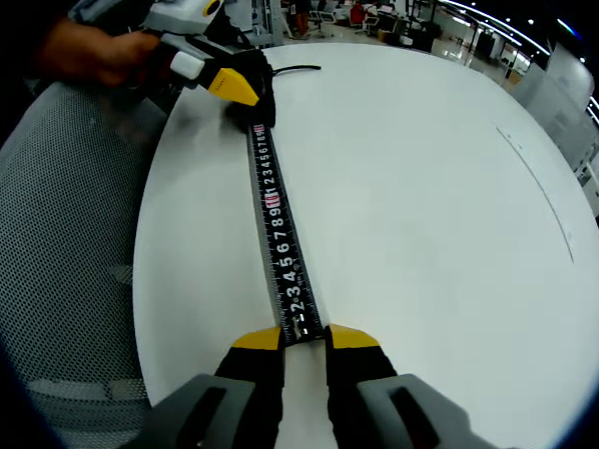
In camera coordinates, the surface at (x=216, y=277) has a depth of 14.6 centimeters.
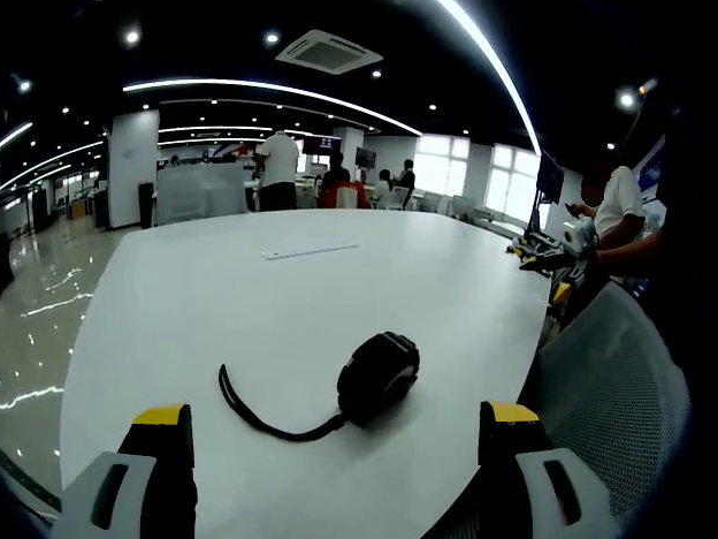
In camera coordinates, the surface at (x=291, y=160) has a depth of 252.2 centimeters.
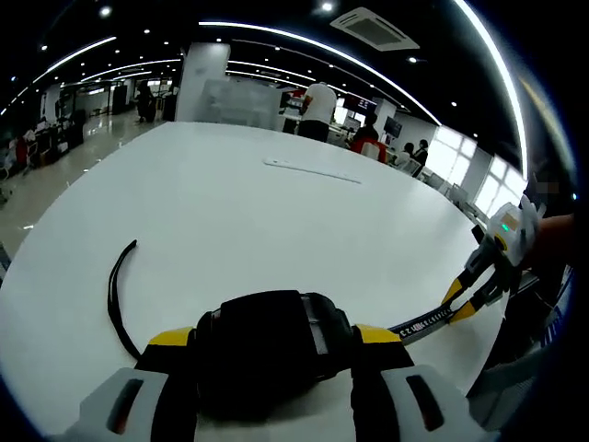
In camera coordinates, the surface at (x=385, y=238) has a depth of 32.0 centimeters.
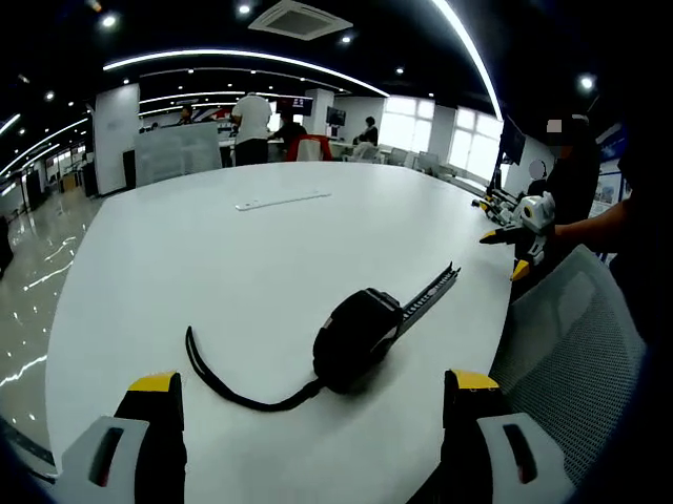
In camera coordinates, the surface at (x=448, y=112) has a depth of 412.7 centimeters.
